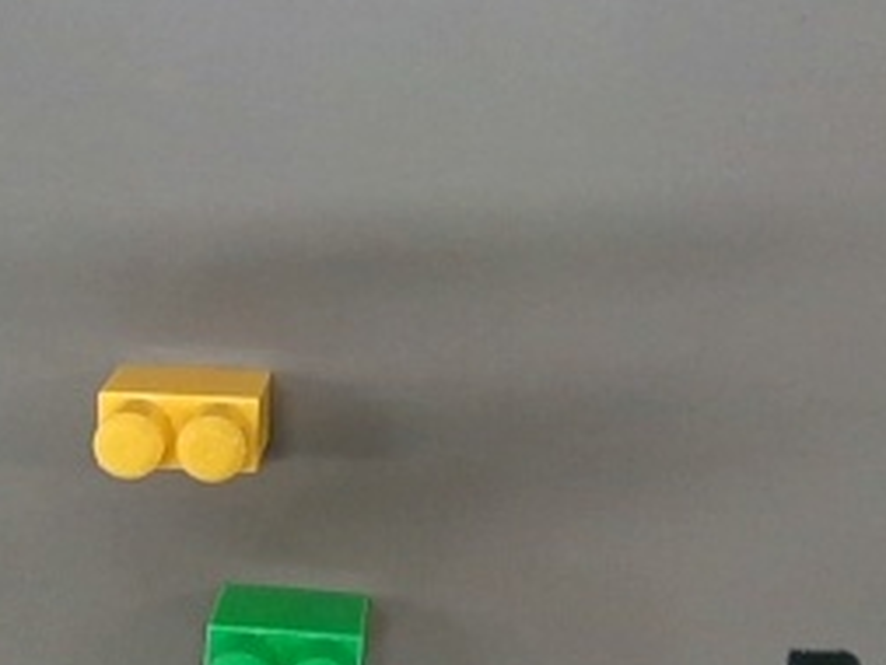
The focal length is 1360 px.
1. If the image is read out row by row starting from the top, is the green brick at pixel (281, 642) reached after the yellow block at pixel (197, 421)?
A. yes
B. no
A
2. Would you need to add to the green brick at pixel (281, 642)'s x-coordinate to reach the centre's x?
A. no
B. yes
B
3. If someone viewed this photo upside down, would the yellow block at pixel (197, 421) look lower than the green brick at pixel (281, 642) to them?
A. no
B. yes
B
